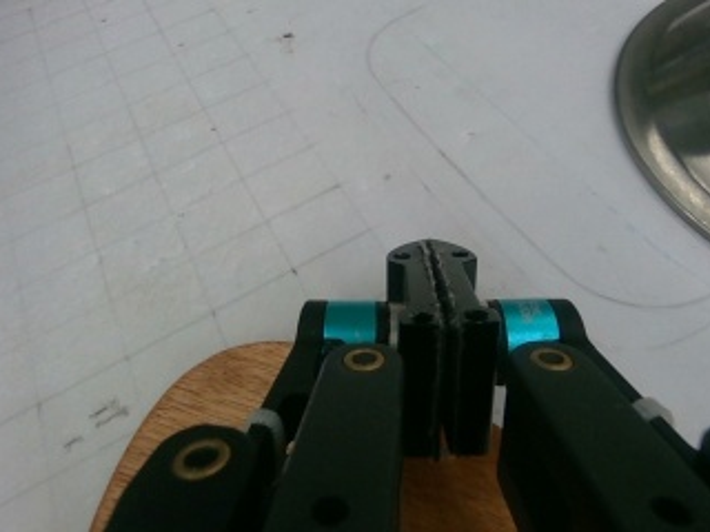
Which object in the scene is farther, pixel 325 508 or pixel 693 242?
pixel 693 242

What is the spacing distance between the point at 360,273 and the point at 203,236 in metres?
0.049

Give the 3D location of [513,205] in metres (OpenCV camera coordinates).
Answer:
(0.044, -0.017, 0.132)

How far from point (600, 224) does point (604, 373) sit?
70 millimetres

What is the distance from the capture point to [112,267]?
0.463ft

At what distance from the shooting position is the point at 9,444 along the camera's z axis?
0.387 ft

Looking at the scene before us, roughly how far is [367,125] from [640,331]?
0.099 meters

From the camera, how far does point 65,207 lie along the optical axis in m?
0.157

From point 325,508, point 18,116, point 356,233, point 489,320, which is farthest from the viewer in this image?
point 18,116

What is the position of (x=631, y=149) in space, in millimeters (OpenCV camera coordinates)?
(80, -34, 136)

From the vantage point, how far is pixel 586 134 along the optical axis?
141mm

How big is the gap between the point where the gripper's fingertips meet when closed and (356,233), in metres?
0.031

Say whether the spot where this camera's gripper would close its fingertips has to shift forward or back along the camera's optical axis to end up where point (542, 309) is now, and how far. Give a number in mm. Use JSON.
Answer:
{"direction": "back", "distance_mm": 39}

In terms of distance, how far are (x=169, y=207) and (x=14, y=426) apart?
7.0 cm

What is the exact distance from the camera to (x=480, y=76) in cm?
16.1

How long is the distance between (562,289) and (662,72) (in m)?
0.086

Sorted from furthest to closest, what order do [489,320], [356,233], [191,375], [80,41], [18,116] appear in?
[80,41], [18,116], [356,233], [191,375], [489,320]

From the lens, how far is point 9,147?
177 millimetres

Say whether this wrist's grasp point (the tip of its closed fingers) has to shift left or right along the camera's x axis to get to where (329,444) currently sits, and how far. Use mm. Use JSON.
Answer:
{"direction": "left", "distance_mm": 17}

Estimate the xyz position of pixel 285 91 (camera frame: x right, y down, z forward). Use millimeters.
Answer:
(-24, -61, 171)

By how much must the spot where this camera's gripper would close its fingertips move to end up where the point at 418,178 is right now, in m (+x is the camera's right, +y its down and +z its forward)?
(0.005, -0.032, 0.030)

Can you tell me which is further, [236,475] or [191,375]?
[191,375]

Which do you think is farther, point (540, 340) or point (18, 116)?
point (18, 116)

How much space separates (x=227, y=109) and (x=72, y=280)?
7.5 centimetres

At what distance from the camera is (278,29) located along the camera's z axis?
7.54 inches

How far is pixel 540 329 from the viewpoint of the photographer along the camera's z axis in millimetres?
71

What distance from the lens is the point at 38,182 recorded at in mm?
165
